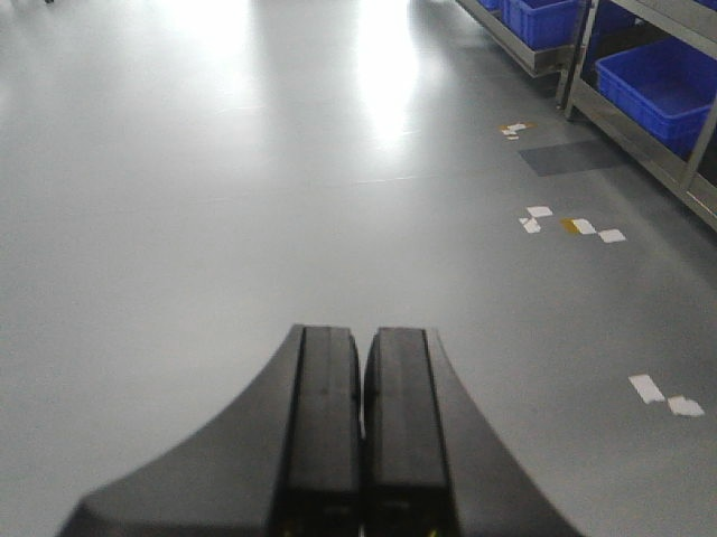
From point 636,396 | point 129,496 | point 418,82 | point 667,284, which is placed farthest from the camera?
point 418,82

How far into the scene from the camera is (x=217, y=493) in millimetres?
71

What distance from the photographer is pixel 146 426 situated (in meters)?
1.19

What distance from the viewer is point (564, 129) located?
209.0 centimetres

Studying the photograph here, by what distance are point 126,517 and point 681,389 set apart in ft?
4.81

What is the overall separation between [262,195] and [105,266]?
1.698 feet

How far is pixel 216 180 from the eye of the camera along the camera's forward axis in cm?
185.1

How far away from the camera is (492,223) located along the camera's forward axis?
1.68 meters

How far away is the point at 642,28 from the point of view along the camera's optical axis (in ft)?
6.71

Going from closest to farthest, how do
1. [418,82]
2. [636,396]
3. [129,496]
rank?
1. [129,496]
2. [636,396]
3. [418,82]

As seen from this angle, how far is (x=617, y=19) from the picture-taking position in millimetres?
2016

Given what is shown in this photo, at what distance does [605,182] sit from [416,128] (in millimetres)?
688

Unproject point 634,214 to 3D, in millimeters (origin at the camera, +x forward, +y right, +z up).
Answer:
(1716, 893, 92)

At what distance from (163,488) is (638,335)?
4.958ft

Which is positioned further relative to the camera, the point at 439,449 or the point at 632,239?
the point at 632,239

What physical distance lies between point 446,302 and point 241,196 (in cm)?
75.6

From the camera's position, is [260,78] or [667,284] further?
[260,78]

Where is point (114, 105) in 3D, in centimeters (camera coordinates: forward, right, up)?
(223.0, -92.4, 55.6)

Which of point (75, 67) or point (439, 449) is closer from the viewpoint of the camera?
point (439, 449)

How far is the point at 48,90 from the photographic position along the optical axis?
2.33 meters

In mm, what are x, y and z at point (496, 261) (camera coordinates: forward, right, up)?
(1560, 427, -49)

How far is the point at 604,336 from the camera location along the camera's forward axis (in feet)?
4.50

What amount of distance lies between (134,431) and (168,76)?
67.57 inches
